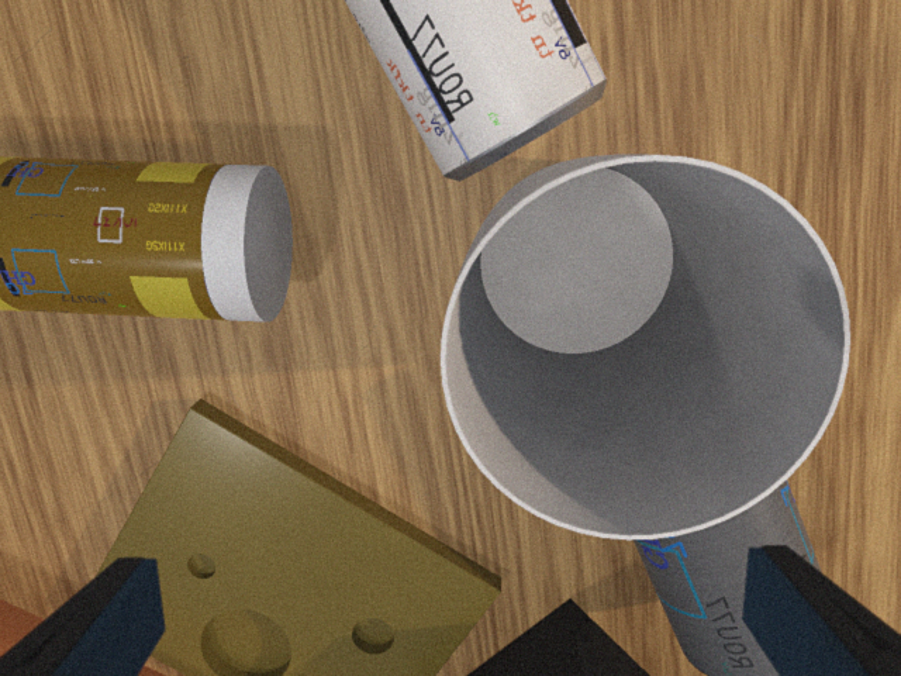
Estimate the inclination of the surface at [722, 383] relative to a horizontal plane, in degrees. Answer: 88 degrees.
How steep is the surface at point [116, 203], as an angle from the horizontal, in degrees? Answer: 34 degrees.
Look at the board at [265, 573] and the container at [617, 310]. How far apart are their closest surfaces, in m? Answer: 0.11 m.
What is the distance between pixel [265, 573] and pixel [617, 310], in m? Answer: 0.21 m.
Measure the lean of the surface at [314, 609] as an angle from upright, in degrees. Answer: 90 degrees.
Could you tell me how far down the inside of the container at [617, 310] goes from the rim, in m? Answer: 0.14 m.
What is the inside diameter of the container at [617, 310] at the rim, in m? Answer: 0.09 m.
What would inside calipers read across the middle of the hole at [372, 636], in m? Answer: 0.02 m.
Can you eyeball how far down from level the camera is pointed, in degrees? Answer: 74 degrees.
